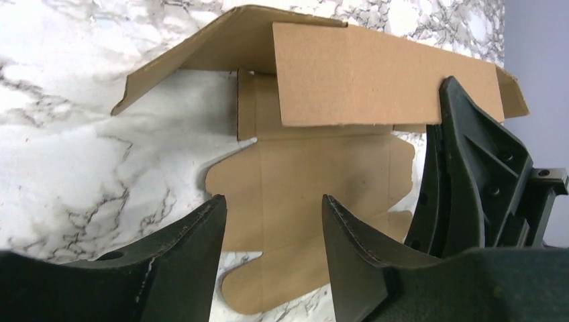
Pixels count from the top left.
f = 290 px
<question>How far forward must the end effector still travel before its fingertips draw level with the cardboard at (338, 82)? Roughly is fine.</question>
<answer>Roughly 4 centimetres.</answer>
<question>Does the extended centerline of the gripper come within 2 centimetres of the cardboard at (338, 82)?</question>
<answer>Nope.</answer>
